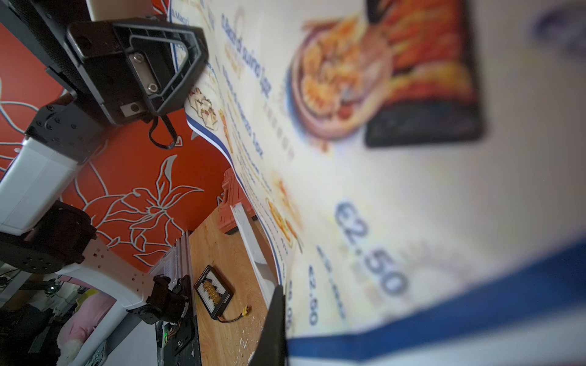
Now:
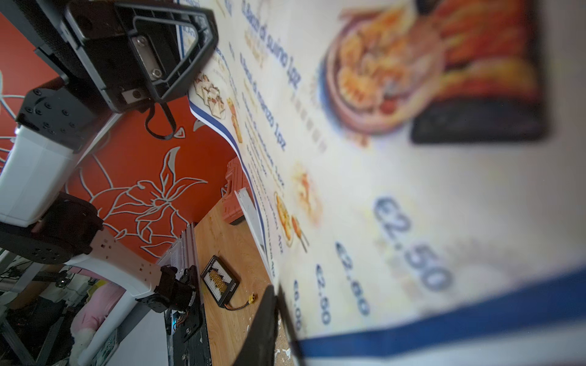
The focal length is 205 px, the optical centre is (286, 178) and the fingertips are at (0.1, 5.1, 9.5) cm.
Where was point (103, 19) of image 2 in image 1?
[101, 39]
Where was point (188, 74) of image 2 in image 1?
[181, 88]
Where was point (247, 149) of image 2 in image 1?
[237, 159]
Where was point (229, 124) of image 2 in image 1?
[222, 135]
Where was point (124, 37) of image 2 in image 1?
[121, 54]
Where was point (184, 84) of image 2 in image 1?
[179, 97]
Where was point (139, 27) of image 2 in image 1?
[135, 45]
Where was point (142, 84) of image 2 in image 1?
[140, 98]
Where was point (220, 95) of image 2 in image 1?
[212, 107]
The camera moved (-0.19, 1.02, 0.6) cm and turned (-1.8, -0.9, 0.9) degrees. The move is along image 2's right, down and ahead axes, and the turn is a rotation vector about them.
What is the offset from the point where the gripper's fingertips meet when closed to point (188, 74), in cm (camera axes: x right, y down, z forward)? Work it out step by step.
Match in image 1: (181, 88)
Lens distortion: small, but non-square pixels can throw off triangulation
Depth ≈ 16.1 cm
Right of the camera ≈ -7.7 cm
Down from the camera ≈ -7.6 cm
Offset = (right, down, depth) − fingertips = (-7.7, -7.6, 16.1) − (0.1, 5.1, 9.5) = (-7.8, -12.7, 6.6) cm
Between the fingers? no
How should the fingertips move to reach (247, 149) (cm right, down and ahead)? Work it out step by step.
Match in image 1: (237, 159)
Lens distortion: small, but non-square pixels can throw off triangulation
Depth ≈ 15.1 cm
Right of the camera = (x − centre x) × depth / focal length = (247 − 286) × 15.1 / 205 = -2.9 cm
Down from the camera = (y − centre y) × depth / focal length = (149 − 178) × 15.1 / 205 = -2.1 cm
Offset = (right, down, depth) − fingertips = (-2.9, -2.1, 15.1) − (0.1, 5.1, 9.5) = (-3.0, -7.2, 5.6) cm
Between the fingers? no
